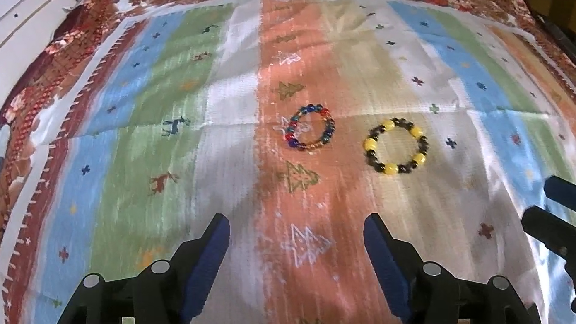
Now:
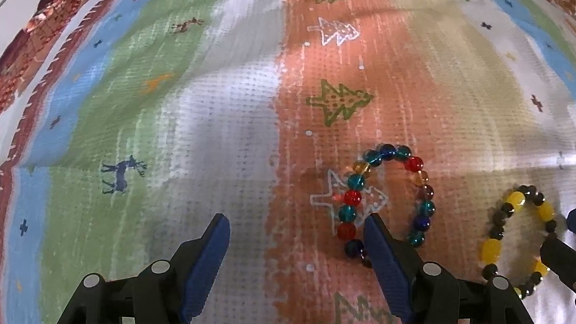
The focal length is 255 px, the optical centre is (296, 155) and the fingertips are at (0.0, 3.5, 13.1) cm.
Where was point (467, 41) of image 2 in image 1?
[371, 53]
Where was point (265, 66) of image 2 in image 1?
[250, 75]
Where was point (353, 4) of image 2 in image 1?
[299, 41]
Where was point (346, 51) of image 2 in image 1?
[292, 67]
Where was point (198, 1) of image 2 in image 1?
[206, 42]
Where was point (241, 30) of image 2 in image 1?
[235, 59]
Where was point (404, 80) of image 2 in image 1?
[323, 78]
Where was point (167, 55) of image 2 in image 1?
[192, 72]
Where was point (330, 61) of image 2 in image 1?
[284, 72]
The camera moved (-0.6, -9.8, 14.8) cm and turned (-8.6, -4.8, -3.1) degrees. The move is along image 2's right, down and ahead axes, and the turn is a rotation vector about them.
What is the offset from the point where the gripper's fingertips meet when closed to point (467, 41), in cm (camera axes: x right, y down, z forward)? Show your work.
In image 1: (371, 53)
Lens distortion: too large to triangulate
Estimated depth: about 18.8 cm
Right of the camera: about 16.7 cm
Down from the camera: about -11.1 cm
From the fingertips = (right, down, depth) - fingertips = (16.7, -11.1, 18.8) - (0.0, 3.5, 13.1) = (16.7, -14.6, 5.7) cm
Between the fingers? no
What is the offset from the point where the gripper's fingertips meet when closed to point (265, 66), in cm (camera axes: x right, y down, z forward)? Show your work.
In image 1: (250, 75)
Lens distortion: too large to triangulate
Estimated depth: about 17.2 cm
Right of the camera: about -2.2 cm
Down from the camera: about -6.3 cm
From the fingertips = (right, down, depth) - fingertips = (-2.2, -6.3, 17.2) - (0.0, 3.5, 13.1) = (-2.2, -9.8, 4.1) cm
Between the fingers? no
